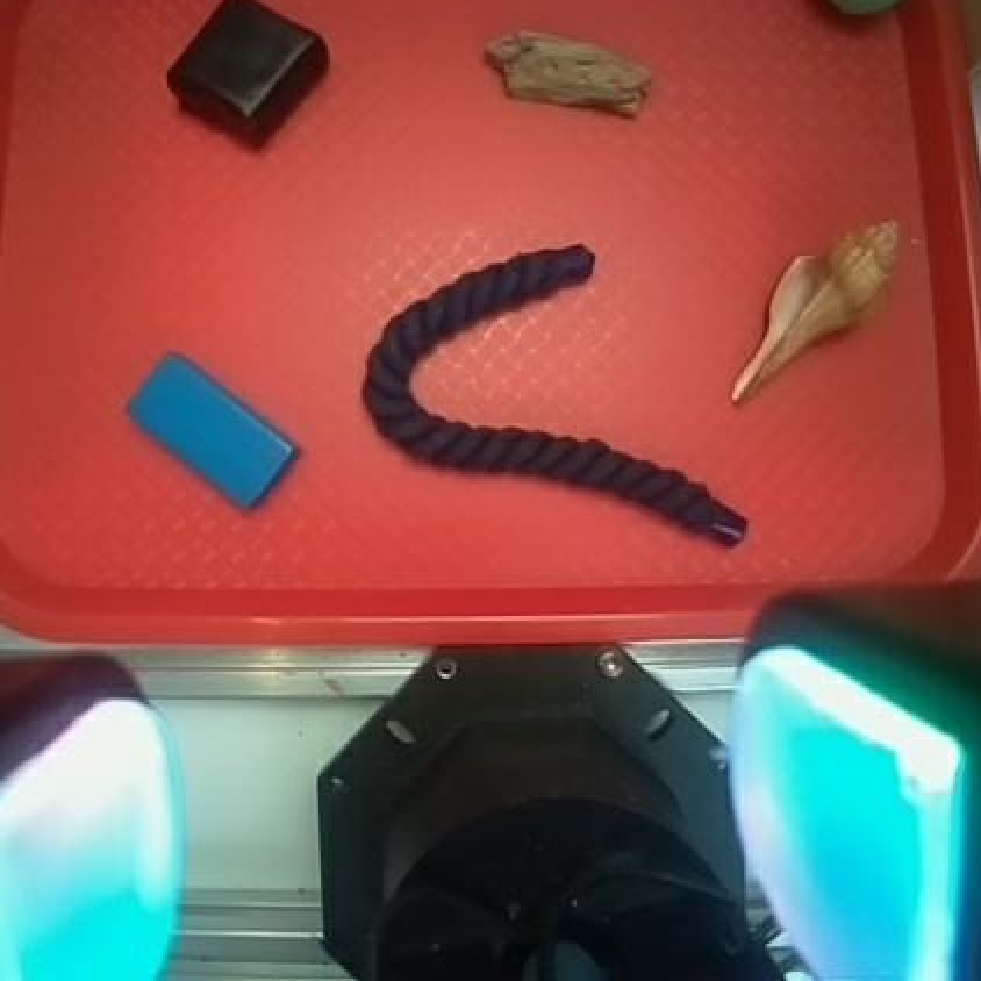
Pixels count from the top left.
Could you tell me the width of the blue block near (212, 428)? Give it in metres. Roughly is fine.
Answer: 0.03 m
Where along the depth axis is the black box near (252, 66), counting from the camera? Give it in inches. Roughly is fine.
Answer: 11 in
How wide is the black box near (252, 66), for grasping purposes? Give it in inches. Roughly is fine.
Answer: 2 in
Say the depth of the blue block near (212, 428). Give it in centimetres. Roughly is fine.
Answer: 28 cm
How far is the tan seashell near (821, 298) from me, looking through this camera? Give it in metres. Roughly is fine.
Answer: 0.28 m
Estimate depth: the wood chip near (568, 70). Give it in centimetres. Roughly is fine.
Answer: 29 cm
